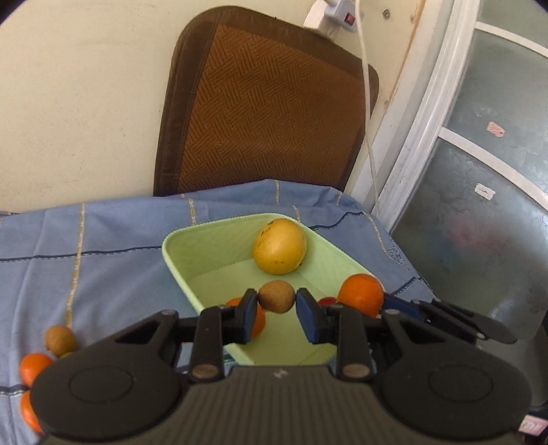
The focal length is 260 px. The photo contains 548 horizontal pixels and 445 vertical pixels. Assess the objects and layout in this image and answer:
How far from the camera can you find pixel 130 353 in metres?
0.060

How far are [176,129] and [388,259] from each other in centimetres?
37.6

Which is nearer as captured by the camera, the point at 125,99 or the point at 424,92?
the point at 125,99

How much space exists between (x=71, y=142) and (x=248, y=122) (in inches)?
9.76

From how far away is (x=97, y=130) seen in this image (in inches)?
9.44

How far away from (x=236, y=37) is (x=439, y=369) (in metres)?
0.342

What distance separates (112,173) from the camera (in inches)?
11.26

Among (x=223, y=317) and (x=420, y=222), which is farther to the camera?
(x=420, y=222)

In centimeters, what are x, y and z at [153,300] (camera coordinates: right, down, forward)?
(-11.6, 5.9, 20.9)

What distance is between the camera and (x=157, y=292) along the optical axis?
21.8cm

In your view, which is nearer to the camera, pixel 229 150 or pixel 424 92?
pixel 229 150

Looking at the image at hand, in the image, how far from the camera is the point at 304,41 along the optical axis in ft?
0.908

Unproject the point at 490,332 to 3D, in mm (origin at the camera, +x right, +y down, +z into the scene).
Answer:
(164, 75, 138)

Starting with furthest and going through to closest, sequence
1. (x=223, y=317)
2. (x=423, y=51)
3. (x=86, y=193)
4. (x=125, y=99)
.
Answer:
(x=423, y=51) → (x=86, y=193) → (x=125, y=99) → (x=223, y=317)

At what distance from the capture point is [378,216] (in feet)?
1.746

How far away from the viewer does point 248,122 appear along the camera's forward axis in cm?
33.1

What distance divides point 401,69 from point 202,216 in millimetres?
500

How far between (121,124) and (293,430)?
1.137 ft

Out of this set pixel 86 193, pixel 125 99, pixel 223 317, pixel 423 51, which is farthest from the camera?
pixel 423 51

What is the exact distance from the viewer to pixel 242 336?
10.0 cm

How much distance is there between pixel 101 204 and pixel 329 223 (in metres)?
0.360

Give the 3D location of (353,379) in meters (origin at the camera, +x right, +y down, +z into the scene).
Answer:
(0.019, 0.037, 0.055)

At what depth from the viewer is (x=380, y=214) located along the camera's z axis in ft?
1.723
